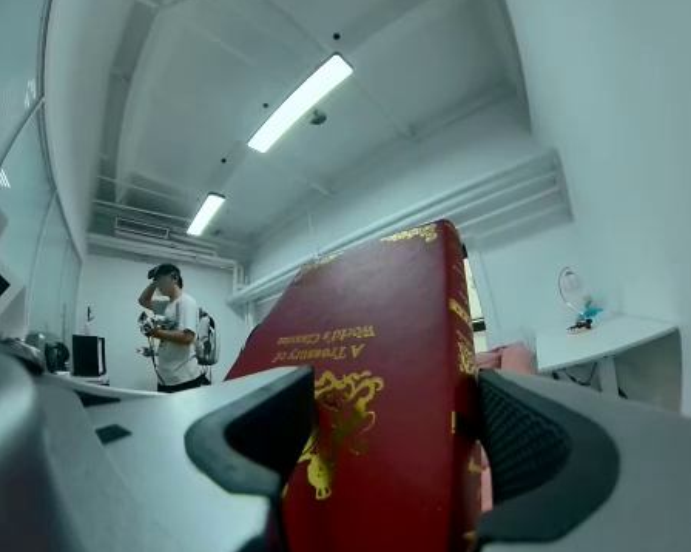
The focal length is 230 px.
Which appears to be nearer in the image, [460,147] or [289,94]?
[289,94]

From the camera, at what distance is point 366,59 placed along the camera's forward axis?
1533 millimetres

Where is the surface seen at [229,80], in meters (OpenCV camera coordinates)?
(-1.211, -1.809, 1.748)

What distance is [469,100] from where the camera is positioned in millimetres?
1881

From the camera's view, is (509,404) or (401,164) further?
(401,164)

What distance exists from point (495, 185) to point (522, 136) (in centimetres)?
71.5

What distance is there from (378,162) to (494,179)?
162.0 centimetres

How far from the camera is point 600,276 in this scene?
102.5 cm

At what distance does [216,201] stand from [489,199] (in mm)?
3053

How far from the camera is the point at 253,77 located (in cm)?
176.4

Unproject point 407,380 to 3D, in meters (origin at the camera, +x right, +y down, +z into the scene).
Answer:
(0.024, 0.042, 0.086)

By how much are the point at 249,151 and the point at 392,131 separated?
1712mm

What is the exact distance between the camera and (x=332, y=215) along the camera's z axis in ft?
10.442

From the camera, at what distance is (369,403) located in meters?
0.088

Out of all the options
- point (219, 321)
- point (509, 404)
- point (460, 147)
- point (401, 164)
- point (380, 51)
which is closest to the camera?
point (509, 404)

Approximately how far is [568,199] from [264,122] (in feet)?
8.617

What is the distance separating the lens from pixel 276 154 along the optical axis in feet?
8.564

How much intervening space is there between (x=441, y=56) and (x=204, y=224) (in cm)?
356.4

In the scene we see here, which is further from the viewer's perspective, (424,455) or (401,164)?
(401,164)

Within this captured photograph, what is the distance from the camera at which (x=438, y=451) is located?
6.2 centimetres

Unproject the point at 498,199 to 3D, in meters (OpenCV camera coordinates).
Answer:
(1.374, -0.696, 1.730)

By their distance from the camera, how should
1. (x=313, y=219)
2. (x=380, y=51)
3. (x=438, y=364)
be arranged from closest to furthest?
(x=438, y=364) → (x=380, y=51) → (x=313, y=219)

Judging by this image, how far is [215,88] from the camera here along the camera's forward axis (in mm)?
1803
